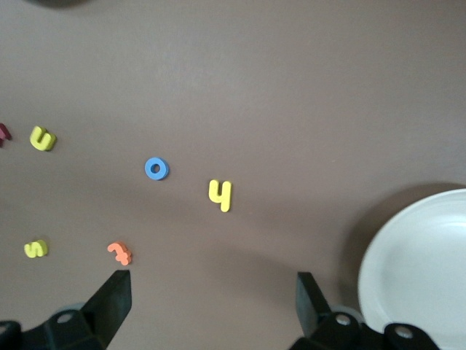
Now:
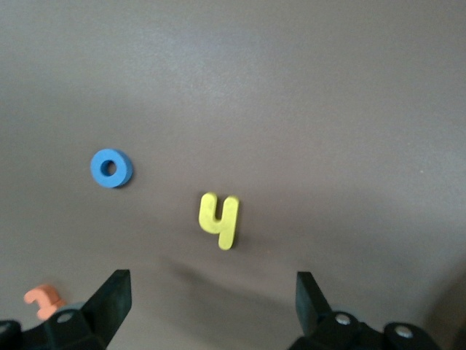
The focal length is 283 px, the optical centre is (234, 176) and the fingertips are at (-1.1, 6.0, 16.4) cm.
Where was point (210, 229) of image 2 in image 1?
[215, 200]
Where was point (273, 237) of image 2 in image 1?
[252, 204]
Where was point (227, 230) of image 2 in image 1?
[225, 201]
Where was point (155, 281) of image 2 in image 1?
[185, 234]
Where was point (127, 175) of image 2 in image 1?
[166, 172]
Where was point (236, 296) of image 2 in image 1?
[232, 240]
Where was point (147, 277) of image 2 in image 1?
[180, 232]
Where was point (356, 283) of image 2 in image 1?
[299, 231]
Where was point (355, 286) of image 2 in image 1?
[299, 233]
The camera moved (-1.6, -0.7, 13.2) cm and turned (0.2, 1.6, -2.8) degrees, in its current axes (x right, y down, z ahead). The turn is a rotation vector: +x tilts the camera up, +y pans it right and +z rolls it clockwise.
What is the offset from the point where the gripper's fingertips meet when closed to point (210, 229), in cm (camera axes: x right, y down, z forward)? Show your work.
In image 1: (215, 200)
Lens distortion: small
With the camera's turn undone = (215, 200) rotated by (-0.2, -1.6, 2.8) degrees = (206, 200)
Shift in y = 200 - 229 = -29 px
Pixels from centre = 200 - 176 = 24 px
Depth = (focal length * move down - pixels from centre * move ahead) / shift = (283 * (-0.7) - 24 * 13.2) / (-29) = (-198.1 - 316.8) / (-29) = -514.9 / (-29) = 17.8 cm
Right of the camera = (x - centre x) * depth / focal length = (210 - 234) * 17.8 / 283 = -1.5 cm
Down from the camera = (y - centre y) * depth / focal length = (229 - 176) * 17.8 / 283 = 3.3 cm
From the fingertips = (right, down, depth) - fingertips = (-1.5, 3.3, 17.8) - (-1.1, 6.0, 16.4) = (-0.4, -2.7, 1.4) cm
Between the fingers? no
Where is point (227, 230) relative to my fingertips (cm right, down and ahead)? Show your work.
In image 1: (225, 201)
Lens distortion: small
With the camera's turn undone = (225, 201) rotated by (-0.2, -1.6, 2.8) degrees = (216, 201)
Shift in y = 201 - 230 = -29 px
Pixels from centre = 201 - 176 = 25 px
Depth = (focal length * move down - pixels from centre * move ahead) / shift = (283 * (-0.7) - 25 * 13.2) / (-29) = (-198.1 - 330) / (-29) = -528.1 / (-29) = 18.2 cm
Right of the camera = (x - centre x) * depth / focal length = (227 - 234) * 18.2 / 283 = -0.5 cm
Down from the camera = (y - centre y) * depth / focal length = (230 - 176) * 18.2 / 283 = 3.5 cm
From the fingertips = (right, down, depth) - fingertips = (-0.5, 3.5, 18.2) - (-1.1, 6.0, 16.4) = (0.6, -2.5, 1.8) cm
Between the fingers? no
